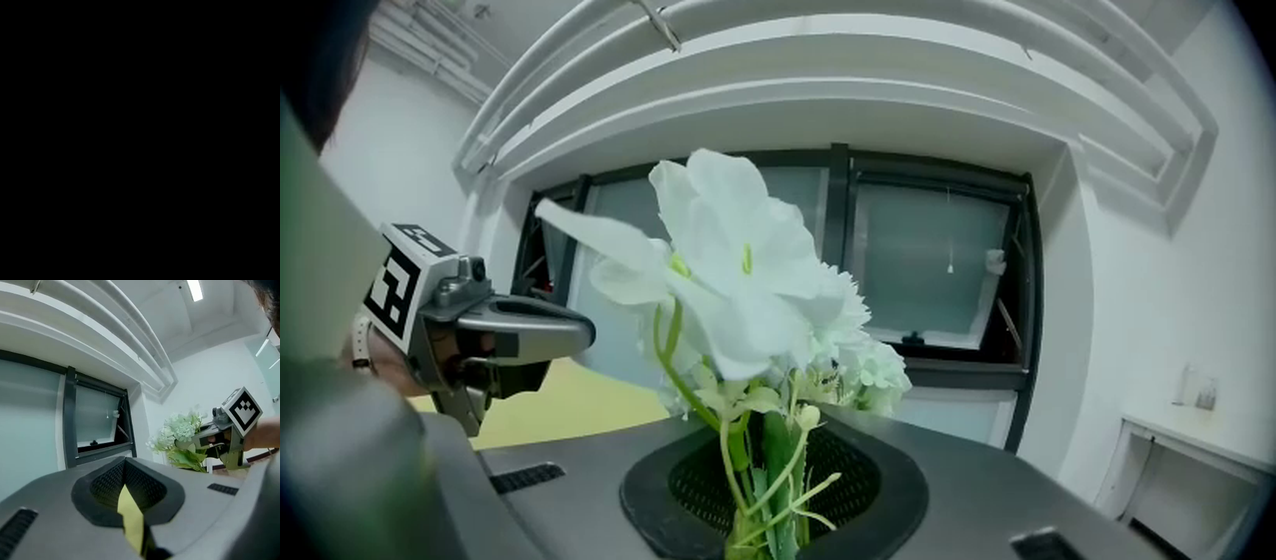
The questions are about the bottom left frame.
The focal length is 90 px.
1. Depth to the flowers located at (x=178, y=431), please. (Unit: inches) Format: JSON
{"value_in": 8.0}
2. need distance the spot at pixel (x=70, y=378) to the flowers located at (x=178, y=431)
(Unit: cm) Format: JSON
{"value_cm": 95.0}
